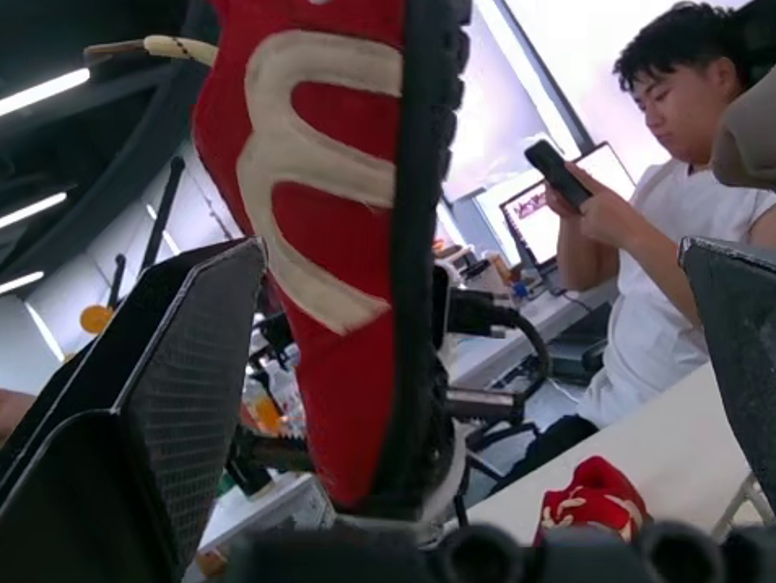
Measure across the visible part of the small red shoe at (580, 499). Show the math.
Physical size ≈ 7.7 cm
Edges: (543, 500), (641, 498)
Size in pixels = √((641 - 543)² + (500 - 498)²) = 98 px
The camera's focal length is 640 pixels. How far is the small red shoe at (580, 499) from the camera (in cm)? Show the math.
Distance = focal length × physical size / size in pixels = 640 × 7.7 / 98 = 50.3 cm
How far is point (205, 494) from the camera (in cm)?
7.7
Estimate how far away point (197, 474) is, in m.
0.075
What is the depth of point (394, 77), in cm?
15.0
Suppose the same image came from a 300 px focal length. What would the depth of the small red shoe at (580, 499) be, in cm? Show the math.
Distance = focal length × physical size / size in pixels = 300 × 7.7 / 98 = 23.6 cm
